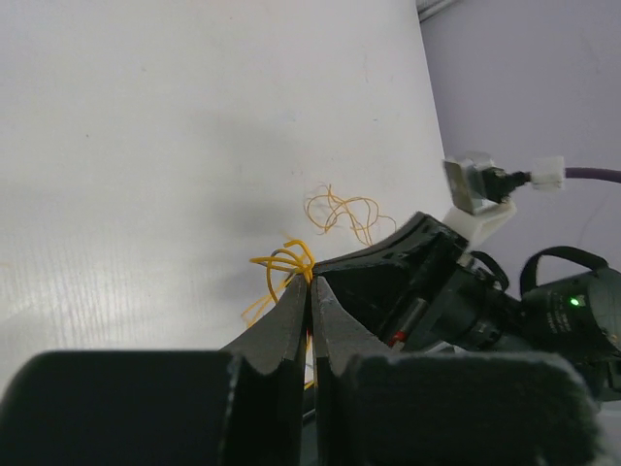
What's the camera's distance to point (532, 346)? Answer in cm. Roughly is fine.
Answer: 27
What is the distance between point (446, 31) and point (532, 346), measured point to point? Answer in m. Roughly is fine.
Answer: 0.84
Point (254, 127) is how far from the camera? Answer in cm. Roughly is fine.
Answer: 40
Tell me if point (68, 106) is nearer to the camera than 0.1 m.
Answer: no
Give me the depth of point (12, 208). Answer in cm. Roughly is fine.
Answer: 23
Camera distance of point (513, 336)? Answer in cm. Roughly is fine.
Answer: 28
